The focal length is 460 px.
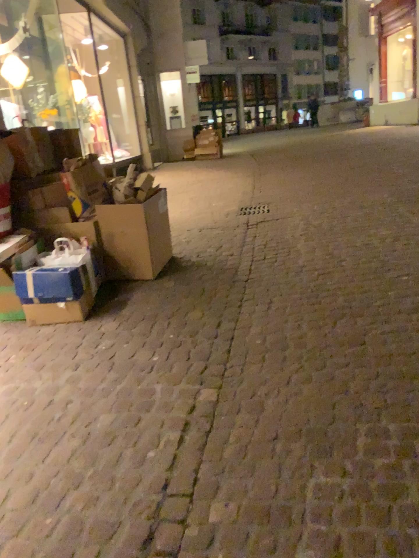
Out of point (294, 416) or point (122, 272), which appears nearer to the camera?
point (294, 416)

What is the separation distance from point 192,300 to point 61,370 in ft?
3.36

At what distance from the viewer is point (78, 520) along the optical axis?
161 cm

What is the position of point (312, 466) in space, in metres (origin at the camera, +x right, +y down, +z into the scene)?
(0.38, 0.71, 1.68)

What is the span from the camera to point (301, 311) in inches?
111

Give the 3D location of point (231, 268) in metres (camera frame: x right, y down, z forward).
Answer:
(0.18, -0.04, 3.71)

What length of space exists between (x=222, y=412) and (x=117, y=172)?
2652 mm

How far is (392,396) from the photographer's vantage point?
194cm

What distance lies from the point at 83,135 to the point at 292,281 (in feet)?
7.84

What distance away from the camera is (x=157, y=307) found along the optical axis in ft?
10.4

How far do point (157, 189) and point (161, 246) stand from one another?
1.65 ft

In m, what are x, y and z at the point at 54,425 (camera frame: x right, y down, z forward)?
(-0.71, 0.70, 2.12)

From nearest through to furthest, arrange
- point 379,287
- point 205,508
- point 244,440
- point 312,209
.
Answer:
1. point 205,508
2. point 244,440
3. point 379,287
4. point 312,209

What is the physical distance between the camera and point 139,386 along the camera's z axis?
234 centimetres

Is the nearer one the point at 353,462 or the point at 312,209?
the point at 353,462

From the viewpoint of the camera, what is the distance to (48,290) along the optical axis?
304 cm

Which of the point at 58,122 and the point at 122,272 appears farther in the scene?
the point at 58,122

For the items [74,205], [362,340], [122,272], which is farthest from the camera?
[122,272]

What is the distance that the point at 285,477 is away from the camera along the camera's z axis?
65.2 inches

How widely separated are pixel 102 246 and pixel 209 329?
134 centimetres

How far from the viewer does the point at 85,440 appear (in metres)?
2.00

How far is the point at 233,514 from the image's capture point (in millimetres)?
1555

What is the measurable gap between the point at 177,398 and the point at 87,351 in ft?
2.54
